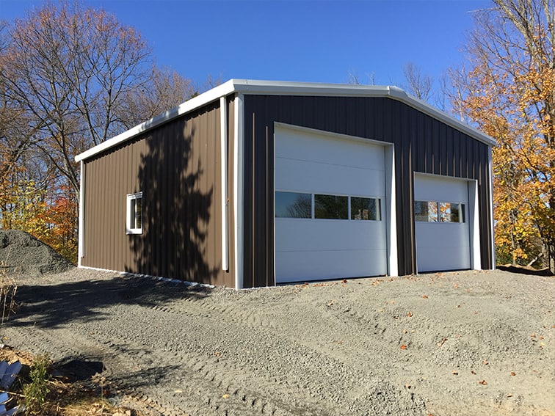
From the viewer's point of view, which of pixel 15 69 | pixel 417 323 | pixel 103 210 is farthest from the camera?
pixel 15 69

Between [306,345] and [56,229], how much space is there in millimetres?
19203

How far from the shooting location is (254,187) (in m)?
7.81

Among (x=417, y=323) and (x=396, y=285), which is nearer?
(x=417, y=323)

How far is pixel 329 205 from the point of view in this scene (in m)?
9.41

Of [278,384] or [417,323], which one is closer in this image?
[278,384]

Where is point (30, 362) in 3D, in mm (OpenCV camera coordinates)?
(-2667, 1664, 4406)

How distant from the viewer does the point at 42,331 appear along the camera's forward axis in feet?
19.1

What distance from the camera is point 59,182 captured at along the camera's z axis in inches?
930

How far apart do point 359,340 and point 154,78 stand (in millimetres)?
22927

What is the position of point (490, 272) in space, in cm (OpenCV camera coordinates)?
(601, 183, 1154)

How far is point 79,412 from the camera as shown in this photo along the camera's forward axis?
3.13 metres

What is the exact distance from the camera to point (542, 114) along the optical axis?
1677 centimetres

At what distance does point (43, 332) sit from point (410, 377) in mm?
4910

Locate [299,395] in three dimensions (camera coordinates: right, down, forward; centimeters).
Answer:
(20, 177, 385)

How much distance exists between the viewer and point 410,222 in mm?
10570

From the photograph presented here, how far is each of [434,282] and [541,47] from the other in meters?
14.1

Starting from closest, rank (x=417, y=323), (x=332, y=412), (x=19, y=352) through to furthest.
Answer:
(x=332, y=412), (x=19, y=352), (x=417, y=323)

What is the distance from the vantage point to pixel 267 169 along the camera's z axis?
804 centimetres

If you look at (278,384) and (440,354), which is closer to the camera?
(278,384)

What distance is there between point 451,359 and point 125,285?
7141 mm

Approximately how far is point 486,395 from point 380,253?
6.16 meters

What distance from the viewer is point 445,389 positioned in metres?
4.23
